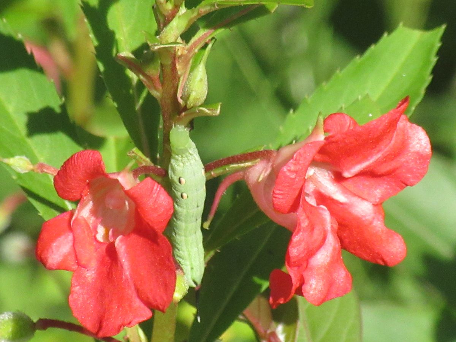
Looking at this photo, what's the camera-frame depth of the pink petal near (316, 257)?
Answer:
Roughly 7.0 inches from the viewpoint.
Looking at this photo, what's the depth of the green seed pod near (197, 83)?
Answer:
Roughly 6.7 inches from the viewpoint.
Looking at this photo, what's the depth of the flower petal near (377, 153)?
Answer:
Roughly 7.2 inches from the viewpoint.
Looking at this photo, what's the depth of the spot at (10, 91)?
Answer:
Roughly 8.3 inches from the viewpoint.
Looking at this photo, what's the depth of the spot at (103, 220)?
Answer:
Roughly 7.4 inches from the viewpoint.
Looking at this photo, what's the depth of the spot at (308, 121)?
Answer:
Roughly 8.8 inches from the viewpoint.
